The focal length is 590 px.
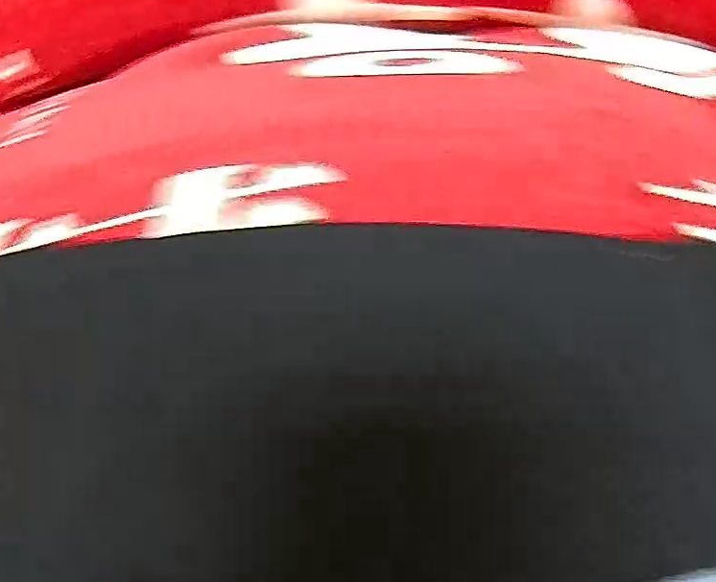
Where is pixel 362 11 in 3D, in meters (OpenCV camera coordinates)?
(0.000, -0.214, 0.413)

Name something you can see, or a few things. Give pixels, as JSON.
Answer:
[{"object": "pants", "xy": [348, 410]}]

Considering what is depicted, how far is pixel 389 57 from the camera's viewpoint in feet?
1.234

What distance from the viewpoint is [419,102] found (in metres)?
0.308

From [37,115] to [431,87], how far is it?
0.982 feet

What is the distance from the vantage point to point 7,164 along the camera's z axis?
1.092 ft

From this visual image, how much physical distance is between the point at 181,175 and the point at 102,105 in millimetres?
165

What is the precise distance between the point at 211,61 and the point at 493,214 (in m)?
0.275

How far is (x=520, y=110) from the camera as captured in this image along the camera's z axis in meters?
0.295

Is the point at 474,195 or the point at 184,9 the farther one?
the point at 184,9

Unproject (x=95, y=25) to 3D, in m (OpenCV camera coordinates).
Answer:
(-0.203, -0.220, 0.403)

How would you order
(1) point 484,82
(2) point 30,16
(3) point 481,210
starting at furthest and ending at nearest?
(2) point 30,16, (1) point 484,82, (3) point 481,210

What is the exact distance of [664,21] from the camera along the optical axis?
0.392 metres

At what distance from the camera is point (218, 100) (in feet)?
1.112

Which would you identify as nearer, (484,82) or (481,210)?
(481,210)

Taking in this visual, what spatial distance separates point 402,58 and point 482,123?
0.121m

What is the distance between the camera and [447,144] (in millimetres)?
264

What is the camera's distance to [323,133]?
0.932 ft
